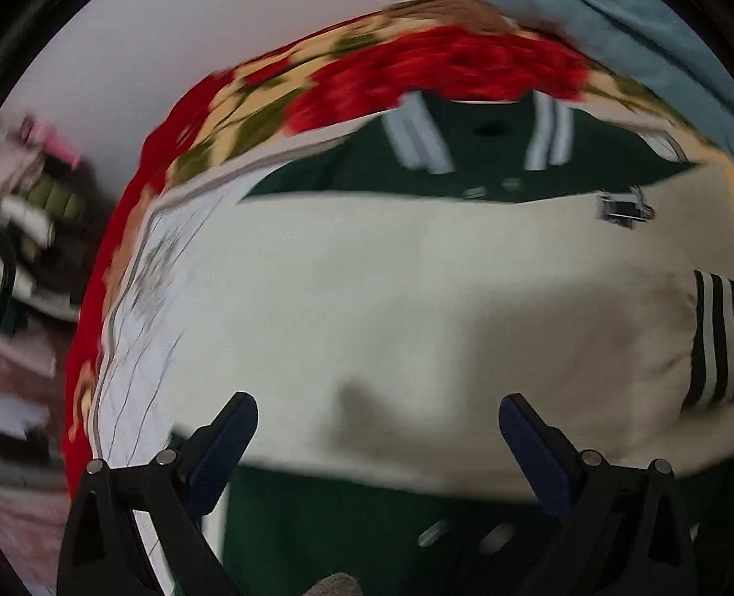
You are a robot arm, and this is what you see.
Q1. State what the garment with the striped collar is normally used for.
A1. Wearing on the upper body

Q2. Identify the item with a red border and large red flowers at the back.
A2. It is a floral blanket.

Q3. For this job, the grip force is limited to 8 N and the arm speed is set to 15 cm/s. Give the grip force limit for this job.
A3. 8 N

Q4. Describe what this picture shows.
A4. A dark green and cream jacket with striped trim lies on a white cloth over a red floral blanket, with black gripper fingers in the foreground.

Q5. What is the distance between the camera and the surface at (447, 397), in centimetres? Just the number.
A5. 15.0

